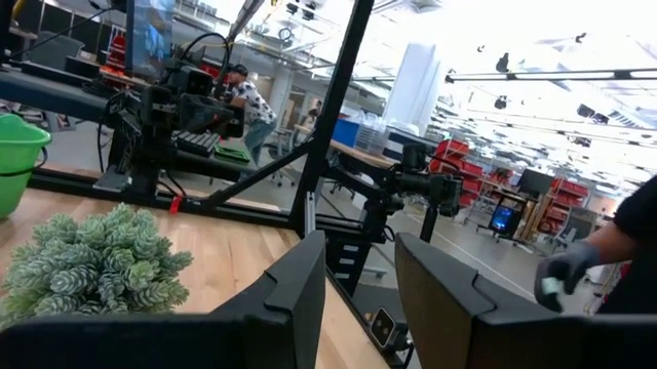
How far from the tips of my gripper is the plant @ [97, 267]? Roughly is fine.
Something like 27 cm.

